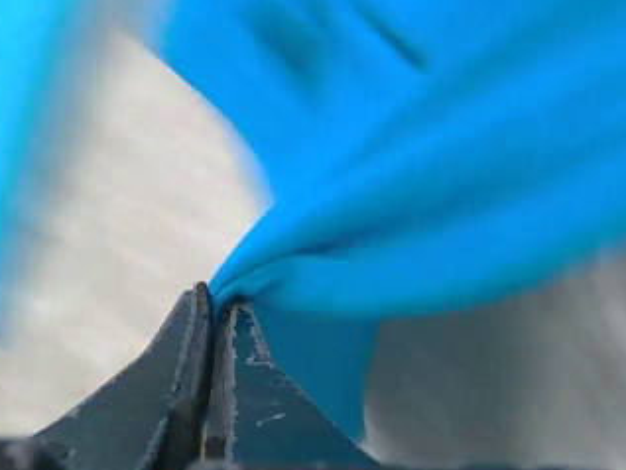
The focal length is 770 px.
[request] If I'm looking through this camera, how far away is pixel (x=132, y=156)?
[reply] 381 mm.
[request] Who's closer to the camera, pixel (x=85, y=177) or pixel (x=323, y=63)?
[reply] Pixel (x=323, y=63).
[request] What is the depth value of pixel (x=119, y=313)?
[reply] 382 mm.
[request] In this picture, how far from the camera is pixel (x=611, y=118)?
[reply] 244 mm.
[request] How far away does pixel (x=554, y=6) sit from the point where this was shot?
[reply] 262 mm.
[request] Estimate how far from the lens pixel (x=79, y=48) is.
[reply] 394 mm.
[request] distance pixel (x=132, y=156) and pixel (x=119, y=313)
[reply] 79 mm.
